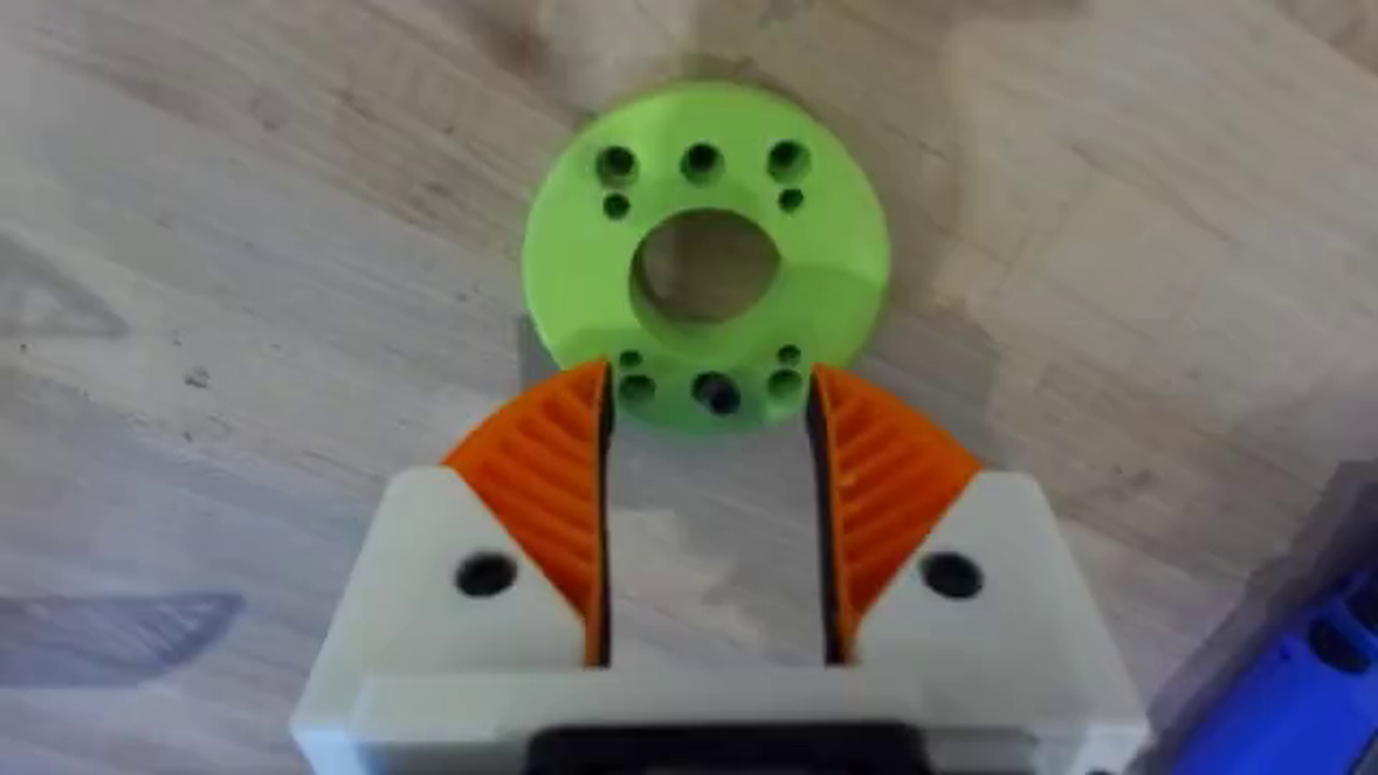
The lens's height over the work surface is 8.1 inches.
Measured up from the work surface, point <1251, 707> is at 1.1 inches.
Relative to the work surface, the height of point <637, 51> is 0.0 inches.
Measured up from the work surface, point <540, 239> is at 0.7 inches.
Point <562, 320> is 0.7 inches above the work surface.
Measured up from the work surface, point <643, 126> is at 0.8 inches.
